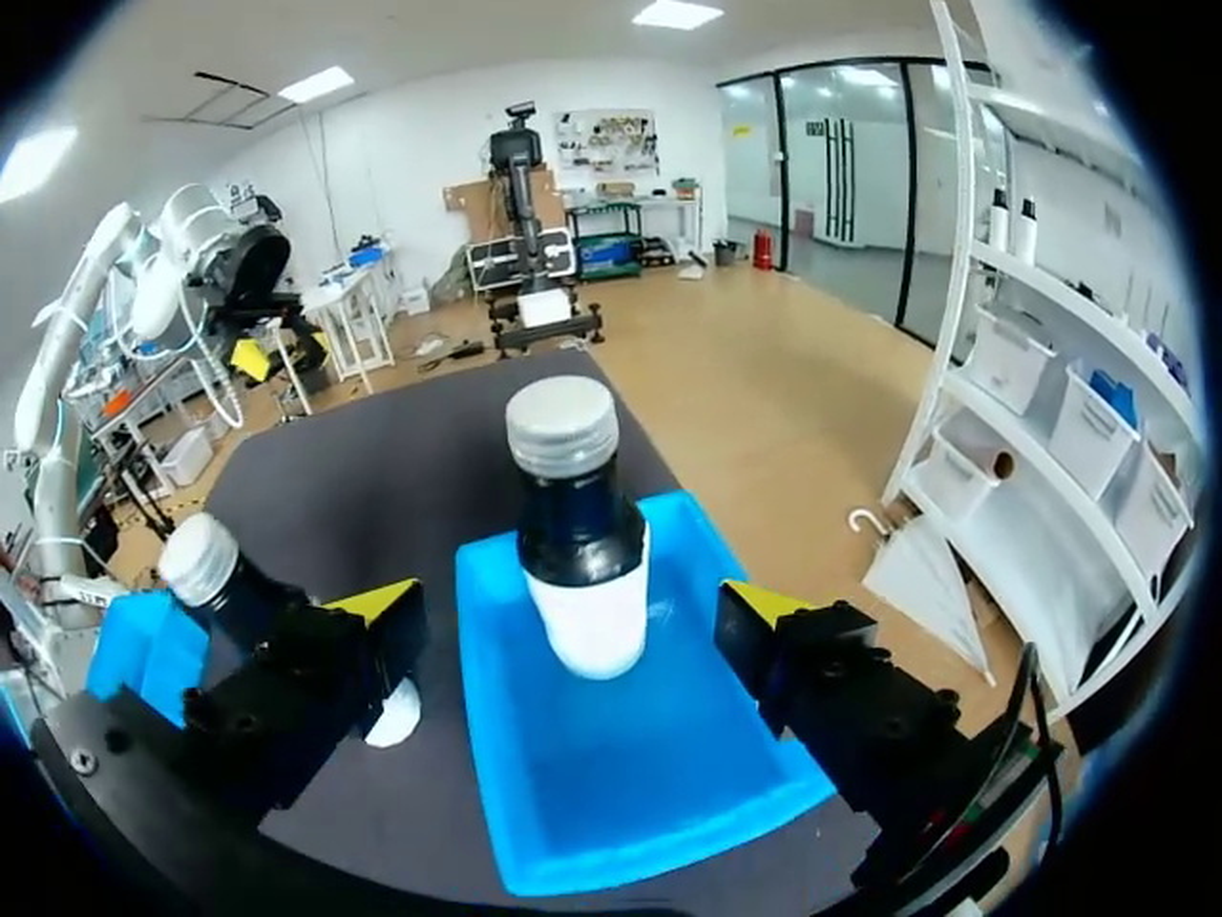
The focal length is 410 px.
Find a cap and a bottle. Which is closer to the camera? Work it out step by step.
Cap: pixel (562, 425), depth ≈ 13.4 cm
Bottle: pixel (583, 535), depth ≈ 16.2 cm
Compare the depths: 13.4 < 16.2
Closer to the camera: cap
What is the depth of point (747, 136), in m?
3.11
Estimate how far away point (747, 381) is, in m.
2.01
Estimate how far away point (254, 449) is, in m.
0.53
